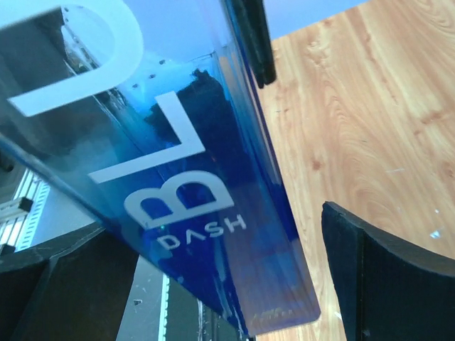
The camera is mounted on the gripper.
Operator: Estimate depth: the blue bottle near x=102, y=85. [millimeters] Reply in plain English.
Robot: The camera sees the blue bottle near x=102, y=85 at a depth of 59 millimetres.
Operator: Does the blue bottle near x=102, y=85 lie left or right of the jaws? Reply in plain English.
Robot: Measured against the claw, the blue bottle near x=102, y=85 lies left.
